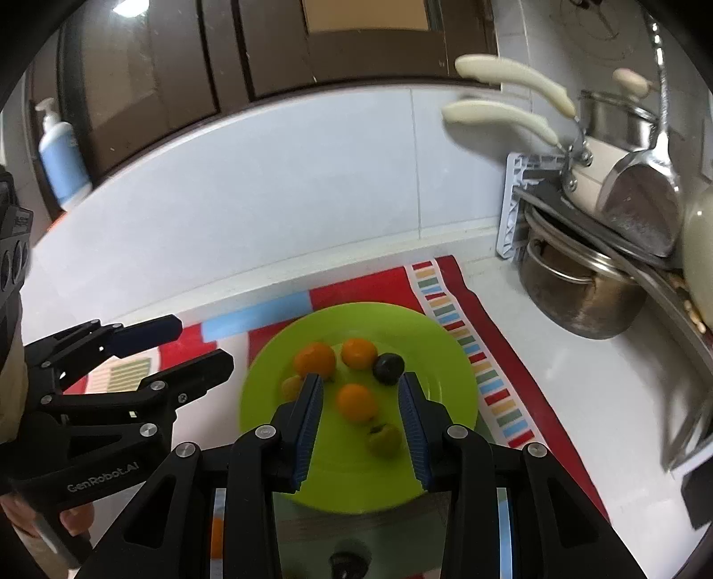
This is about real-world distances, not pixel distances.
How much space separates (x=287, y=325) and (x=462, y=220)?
10.64 inches

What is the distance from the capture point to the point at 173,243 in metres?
0.27

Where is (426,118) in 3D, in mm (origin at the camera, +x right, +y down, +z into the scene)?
(73, -210, 248)

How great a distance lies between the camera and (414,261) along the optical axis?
351 mm

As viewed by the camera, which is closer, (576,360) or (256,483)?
(256,483)

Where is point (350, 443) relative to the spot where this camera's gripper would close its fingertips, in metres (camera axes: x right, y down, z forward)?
(-0.010, 0.079, 0.080)

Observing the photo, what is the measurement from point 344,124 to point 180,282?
0.28 meters

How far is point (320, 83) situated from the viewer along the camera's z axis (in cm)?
24.6

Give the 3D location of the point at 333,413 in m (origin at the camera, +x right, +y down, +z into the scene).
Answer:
(-0.024, 0.096, 0.233)

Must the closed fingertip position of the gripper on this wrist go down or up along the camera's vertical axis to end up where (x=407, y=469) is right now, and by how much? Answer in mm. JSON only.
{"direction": "down", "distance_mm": 87}

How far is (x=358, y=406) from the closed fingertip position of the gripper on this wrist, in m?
0.09

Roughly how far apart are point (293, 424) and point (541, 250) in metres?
0.30

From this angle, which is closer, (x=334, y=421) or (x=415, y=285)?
(x=334, y=421)

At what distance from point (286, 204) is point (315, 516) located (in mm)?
306

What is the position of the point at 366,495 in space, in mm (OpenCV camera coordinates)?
(4, 137, 166)

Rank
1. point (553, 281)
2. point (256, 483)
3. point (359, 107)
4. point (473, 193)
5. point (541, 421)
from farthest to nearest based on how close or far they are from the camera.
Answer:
point (473, 193) → point (553, 281) → point (359, 107) → point (541, 421) → point (256, 483)

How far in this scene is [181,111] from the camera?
0.715 ft

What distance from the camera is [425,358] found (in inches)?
10.08

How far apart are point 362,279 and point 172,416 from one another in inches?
11.06

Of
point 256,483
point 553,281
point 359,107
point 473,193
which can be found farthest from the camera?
point 473,193

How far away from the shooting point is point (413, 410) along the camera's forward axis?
9.2 centimetres

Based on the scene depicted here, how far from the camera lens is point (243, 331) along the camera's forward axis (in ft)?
1.06

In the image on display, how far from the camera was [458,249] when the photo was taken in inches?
14.03

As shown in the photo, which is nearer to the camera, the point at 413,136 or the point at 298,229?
the point at 413,136

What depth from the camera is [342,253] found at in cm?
33.9

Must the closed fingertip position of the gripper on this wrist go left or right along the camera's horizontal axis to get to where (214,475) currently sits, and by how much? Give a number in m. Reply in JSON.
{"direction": "left", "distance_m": 0.044}

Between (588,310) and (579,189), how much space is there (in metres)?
0.13
